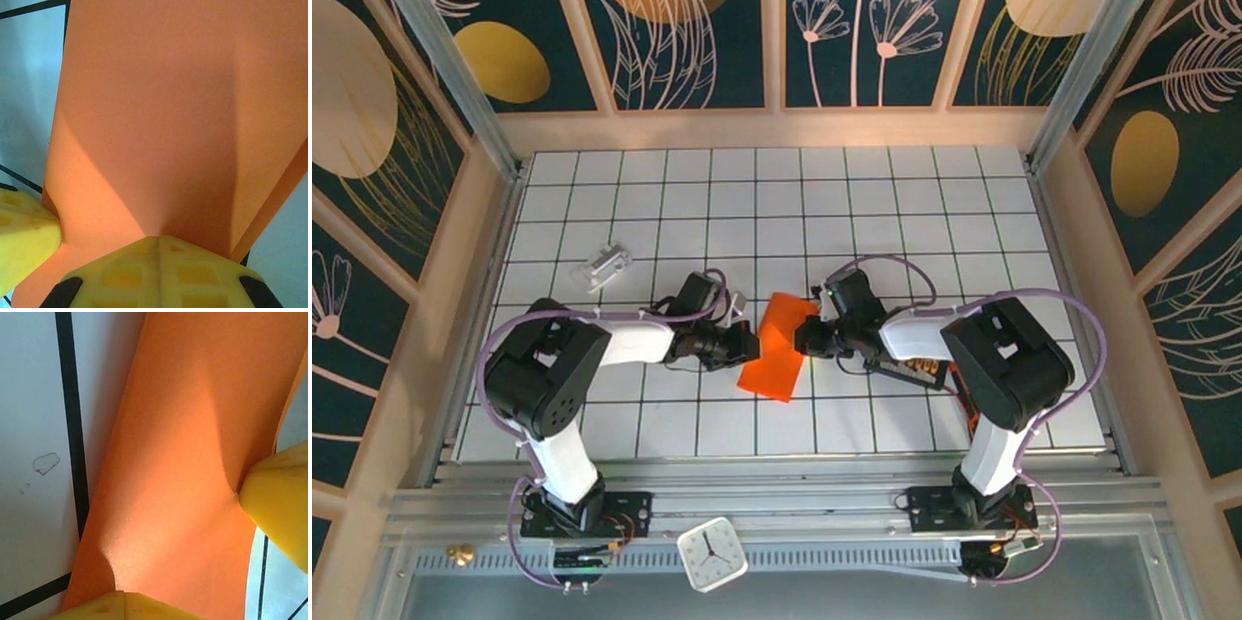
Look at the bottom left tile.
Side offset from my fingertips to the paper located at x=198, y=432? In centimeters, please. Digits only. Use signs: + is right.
2.3
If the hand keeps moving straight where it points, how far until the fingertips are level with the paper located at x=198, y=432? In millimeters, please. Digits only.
25
